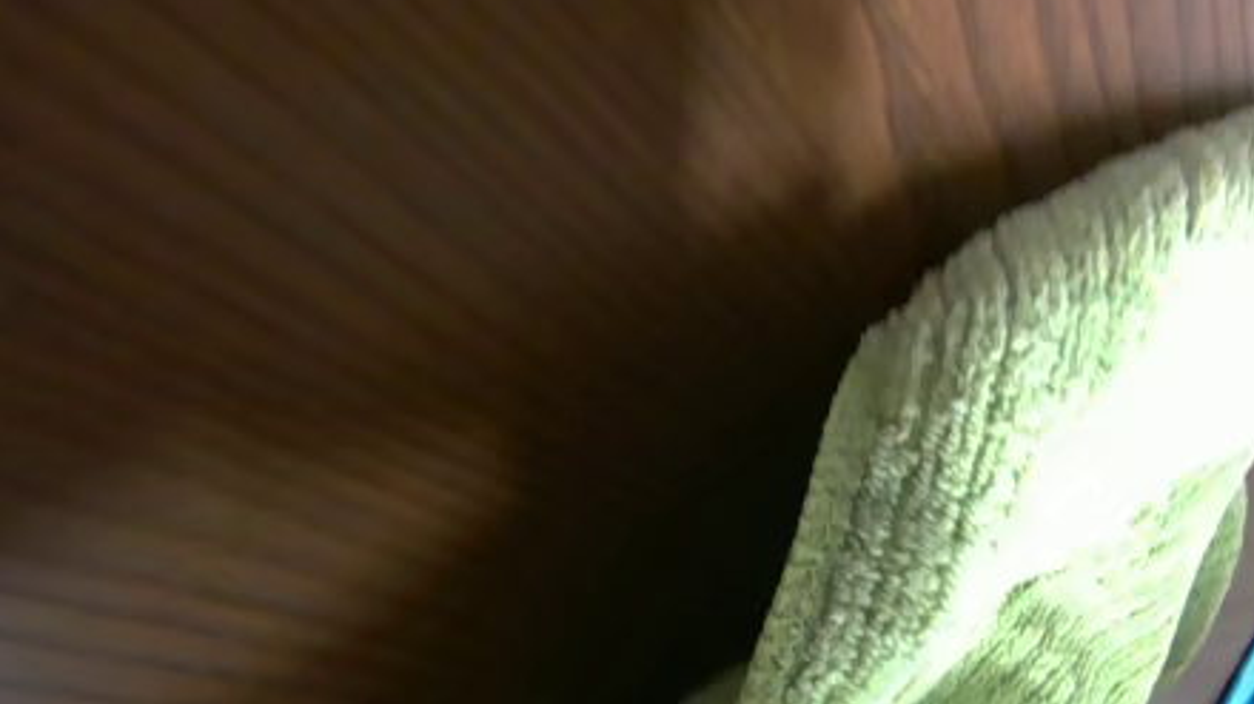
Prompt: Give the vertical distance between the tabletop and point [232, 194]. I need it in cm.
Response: about 0.0cm

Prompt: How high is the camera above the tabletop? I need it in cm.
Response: about 8.6cm

